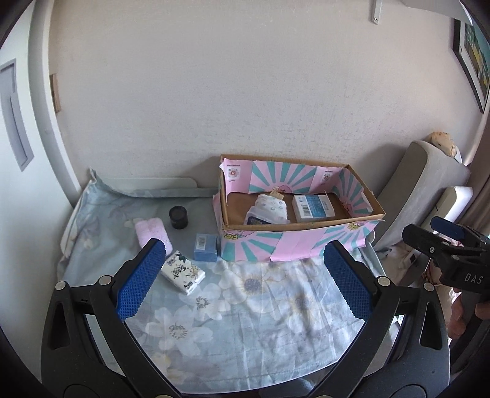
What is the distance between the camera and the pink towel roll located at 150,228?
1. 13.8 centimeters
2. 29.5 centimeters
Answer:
2
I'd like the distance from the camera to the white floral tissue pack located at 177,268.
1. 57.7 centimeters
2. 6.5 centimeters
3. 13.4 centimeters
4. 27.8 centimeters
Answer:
4
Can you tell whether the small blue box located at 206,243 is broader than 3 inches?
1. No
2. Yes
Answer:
1
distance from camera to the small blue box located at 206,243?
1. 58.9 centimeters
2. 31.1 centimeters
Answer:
2
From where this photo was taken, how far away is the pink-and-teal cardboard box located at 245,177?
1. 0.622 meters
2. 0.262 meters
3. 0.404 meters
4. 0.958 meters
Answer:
3
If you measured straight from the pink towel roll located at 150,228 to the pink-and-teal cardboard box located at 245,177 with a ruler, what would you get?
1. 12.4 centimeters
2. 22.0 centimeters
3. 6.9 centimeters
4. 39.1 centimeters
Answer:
2
